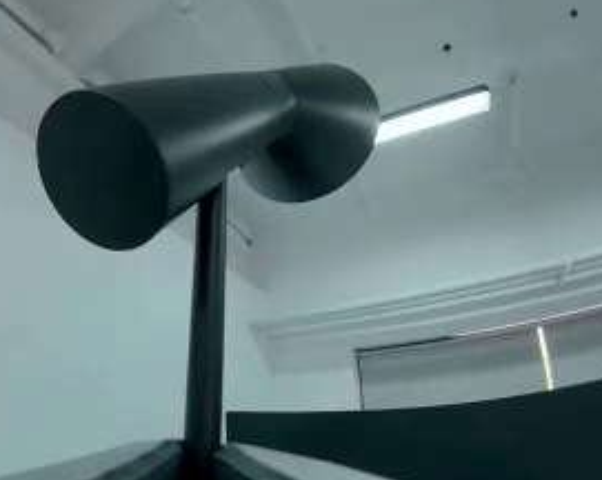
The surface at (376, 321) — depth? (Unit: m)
The camera is 3.04 metres from the surface at (376, 321).
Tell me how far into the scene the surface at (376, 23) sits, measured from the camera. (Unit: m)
Estimated at 2.30 metres.
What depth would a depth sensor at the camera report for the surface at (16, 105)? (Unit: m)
1.54 metres.
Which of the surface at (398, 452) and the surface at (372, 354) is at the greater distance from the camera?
The surface at (372, 354) is further away.
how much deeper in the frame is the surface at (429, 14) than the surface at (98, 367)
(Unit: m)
Around 0.83 metres, I think.
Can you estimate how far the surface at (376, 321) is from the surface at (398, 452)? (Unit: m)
Around 2.70 metres, point to point.
